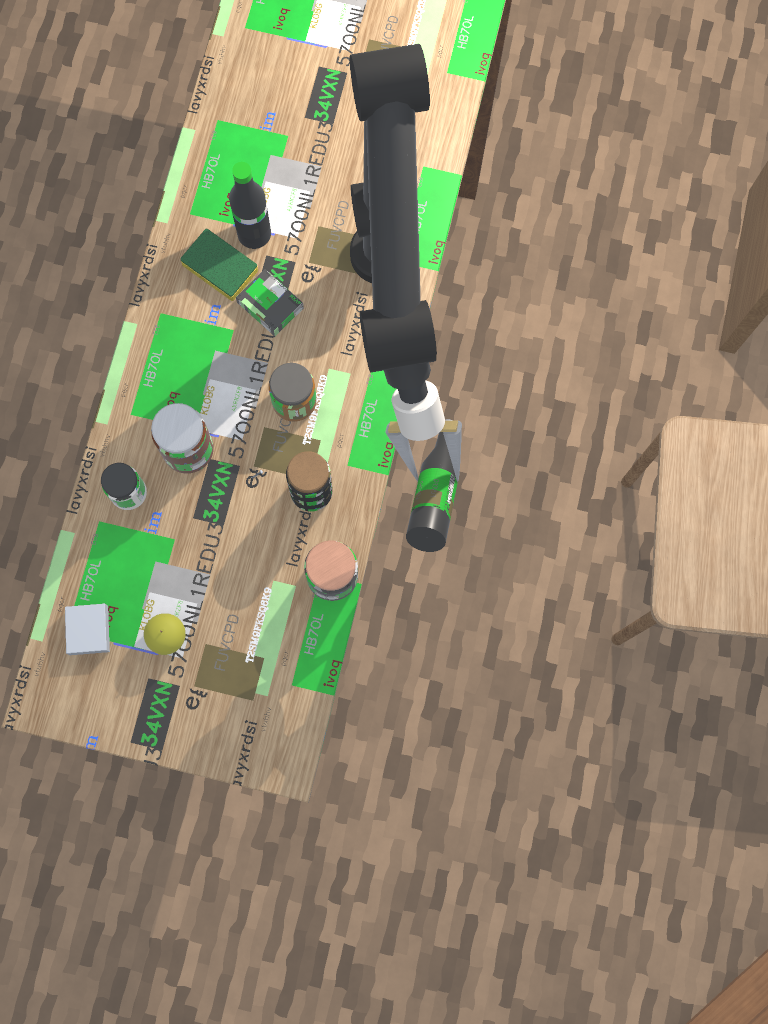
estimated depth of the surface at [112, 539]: 2.11 metres
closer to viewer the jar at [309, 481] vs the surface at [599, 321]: The jar at [309, 481]
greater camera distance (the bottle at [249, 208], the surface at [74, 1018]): The surface at [74, 1018]
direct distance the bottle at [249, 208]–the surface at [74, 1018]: 1.80 metres
